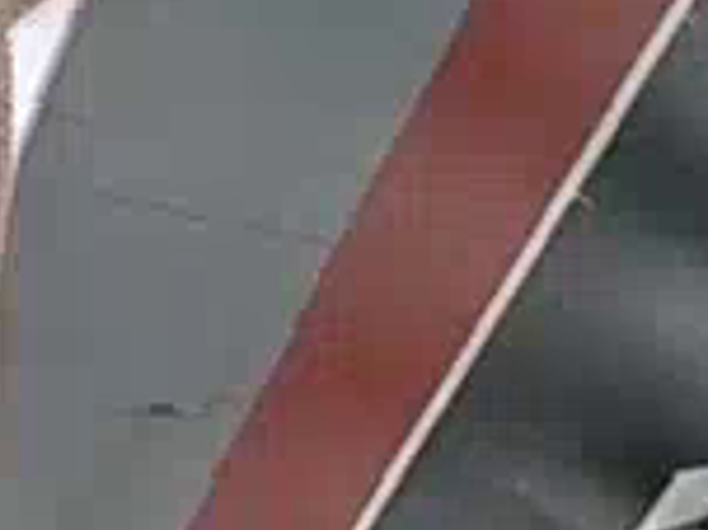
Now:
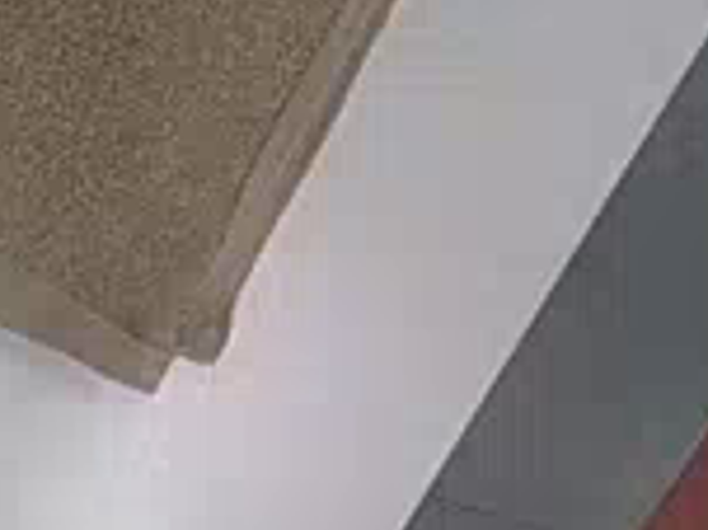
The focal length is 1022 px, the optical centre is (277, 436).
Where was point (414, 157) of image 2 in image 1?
out of view
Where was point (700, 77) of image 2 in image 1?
out of view
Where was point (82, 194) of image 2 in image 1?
out of view
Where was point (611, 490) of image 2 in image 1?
[320, 184]
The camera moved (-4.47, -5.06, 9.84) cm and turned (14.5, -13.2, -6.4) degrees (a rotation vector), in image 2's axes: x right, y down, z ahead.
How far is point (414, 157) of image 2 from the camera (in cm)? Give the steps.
Match in image 1: out of view, so can't triangulate
Depth ≈ 31.3 cm
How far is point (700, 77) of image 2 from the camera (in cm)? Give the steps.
Match in image 1: out of view, so can't triangulate
Depth ≈ 149.8 cm
